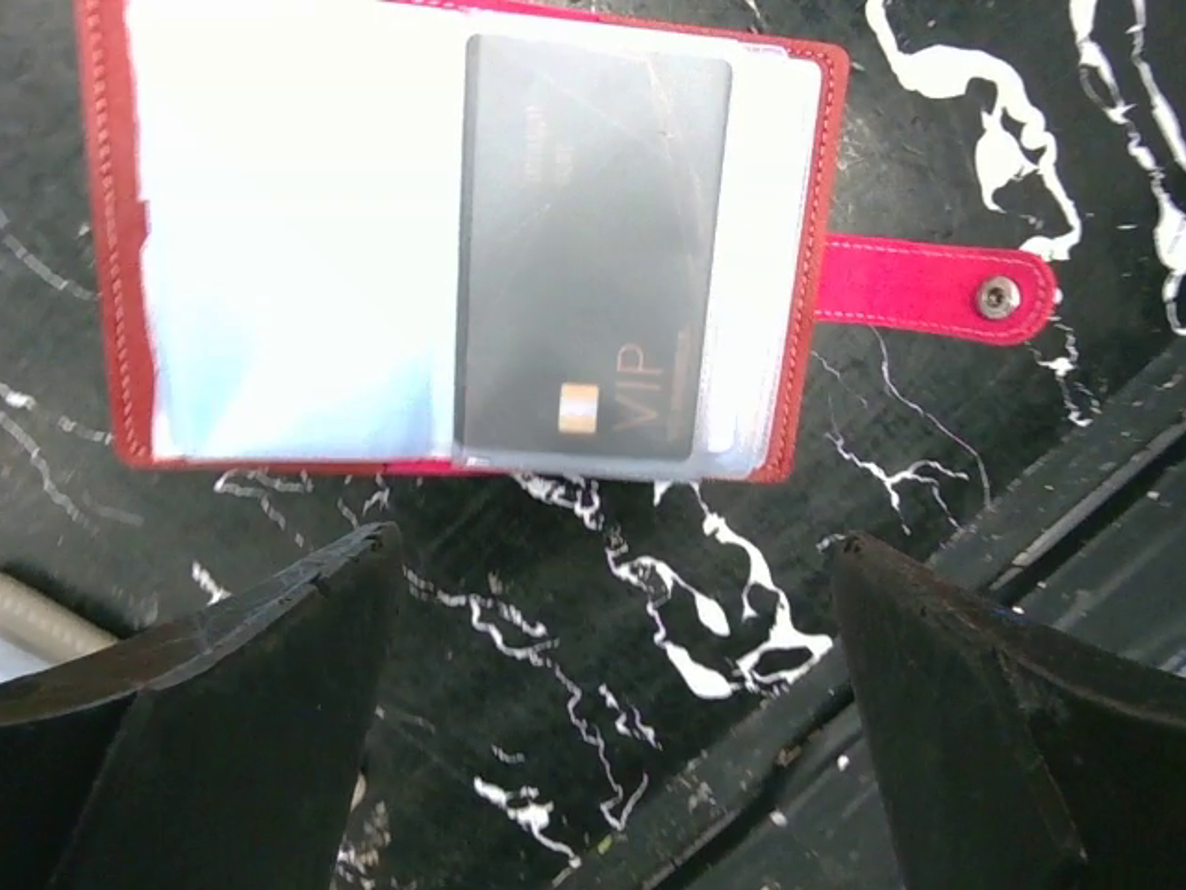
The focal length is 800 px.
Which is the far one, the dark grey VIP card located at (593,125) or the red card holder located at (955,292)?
Farther: the red card holder
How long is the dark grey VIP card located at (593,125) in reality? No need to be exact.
Maybe 8 cm.
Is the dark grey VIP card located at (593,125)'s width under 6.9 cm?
Yes
